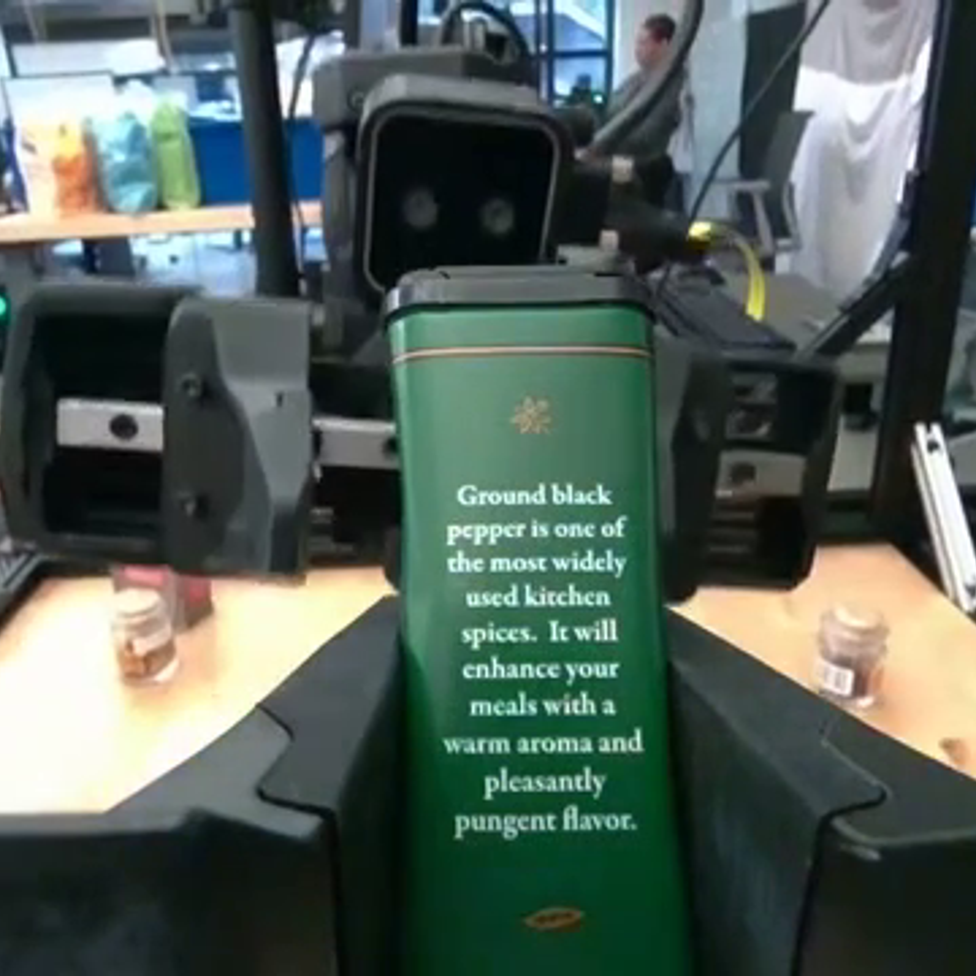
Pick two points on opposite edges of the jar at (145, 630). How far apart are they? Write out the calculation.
Real span ≈ 6.3 cm
Edge pixels: (145, 589), (145, 681)
Span in pixels = 681 - 589 = 92 px
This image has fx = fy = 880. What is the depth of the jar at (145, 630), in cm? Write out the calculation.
Depth = focal length × real span / span in pixels = 880 × 6.3 / 92 = 60.3 cm
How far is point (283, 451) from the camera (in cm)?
13.7
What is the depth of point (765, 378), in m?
0.208
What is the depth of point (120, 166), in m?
2.092
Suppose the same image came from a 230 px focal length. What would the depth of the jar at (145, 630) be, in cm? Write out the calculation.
Depth = focal length × real span / span in pixels = 230 × 6.3 / 92 = 15.8 cm
